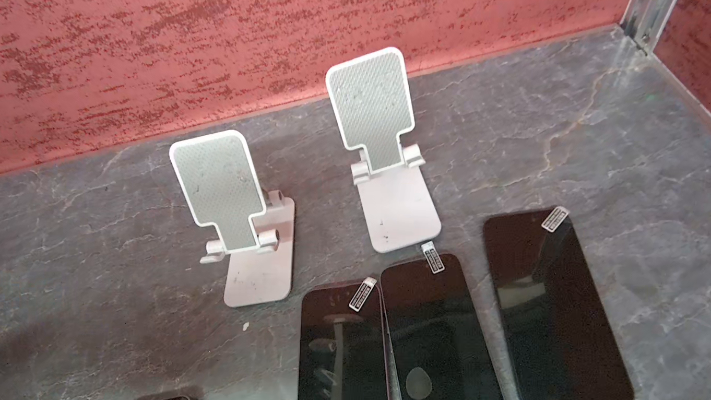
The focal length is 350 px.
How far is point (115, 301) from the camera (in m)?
0.365
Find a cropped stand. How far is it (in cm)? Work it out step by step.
Pixel: (212, 160)
Opposite edges: (218, 133), (267, 301)
Size in pixels = sqrt((267 - 218)**2 + (301 - 133)**2) = 175 px
Actual size ~ 14.4 cm
Distance from the camera = focal length * actual size / size in pixels = 350 * 14.4 / 175 = 28.8 cm
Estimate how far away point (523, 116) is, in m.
0.382
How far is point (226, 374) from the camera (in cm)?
30.1
